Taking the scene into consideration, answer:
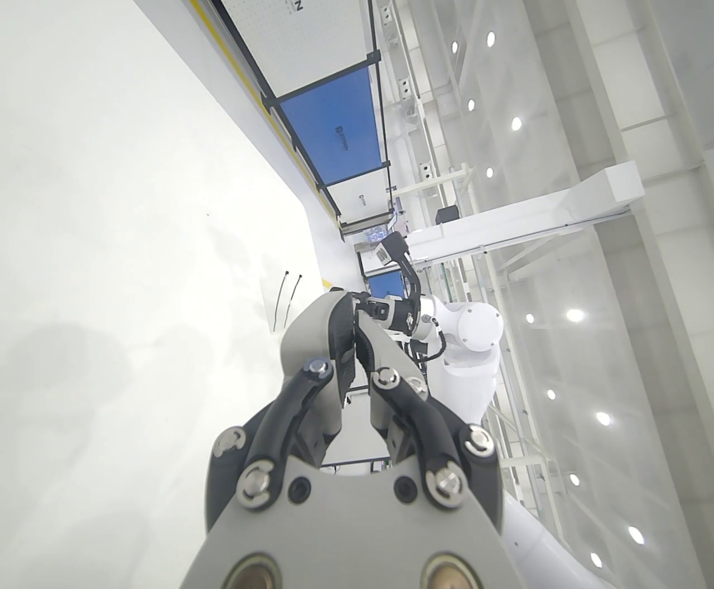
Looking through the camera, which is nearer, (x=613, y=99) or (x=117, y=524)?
(x=117, y=524)

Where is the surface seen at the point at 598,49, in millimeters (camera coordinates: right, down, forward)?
(2182, -2282, 2012)

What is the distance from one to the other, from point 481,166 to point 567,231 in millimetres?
2132

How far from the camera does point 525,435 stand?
182.81 inches

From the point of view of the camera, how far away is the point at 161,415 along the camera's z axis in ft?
0.69

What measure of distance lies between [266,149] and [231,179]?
159.8 cm

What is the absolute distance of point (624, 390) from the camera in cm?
268.2

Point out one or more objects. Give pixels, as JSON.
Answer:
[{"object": "ties", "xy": [280, 299]}]

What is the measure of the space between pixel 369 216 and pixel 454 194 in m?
2.08

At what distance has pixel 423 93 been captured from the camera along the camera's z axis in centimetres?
465.2

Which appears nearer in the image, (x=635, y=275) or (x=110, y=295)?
(x=110, y=295)

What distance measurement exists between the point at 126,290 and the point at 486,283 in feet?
18.08

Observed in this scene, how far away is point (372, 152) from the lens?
8.327ft

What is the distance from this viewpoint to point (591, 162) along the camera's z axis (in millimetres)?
2469

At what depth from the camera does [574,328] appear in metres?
3.23

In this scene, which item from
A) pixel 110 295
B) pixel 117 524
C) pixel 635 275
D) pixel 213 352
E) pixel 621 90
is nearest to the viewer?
pixel 117 524

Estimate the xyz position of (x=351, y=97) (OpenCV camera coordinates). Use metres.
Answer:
(0.012, -1.588, 1.891)

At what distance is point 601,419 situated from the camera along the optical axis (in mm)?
3067
